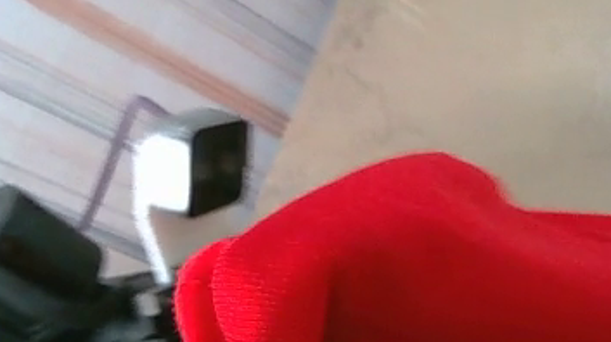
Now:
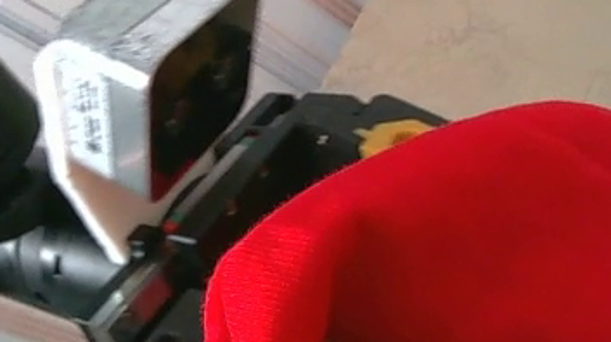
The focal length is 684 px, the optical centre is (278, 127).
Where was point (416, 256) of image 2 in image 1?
moved
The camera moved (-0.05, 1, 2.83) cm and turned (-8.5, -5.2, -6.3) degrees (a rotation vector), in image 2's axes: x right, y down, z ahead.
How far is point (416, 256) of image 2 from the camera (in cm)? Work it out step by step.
Match in image 1: it moved, so can't triangulate
Estimated depth ~ 9.3 cm
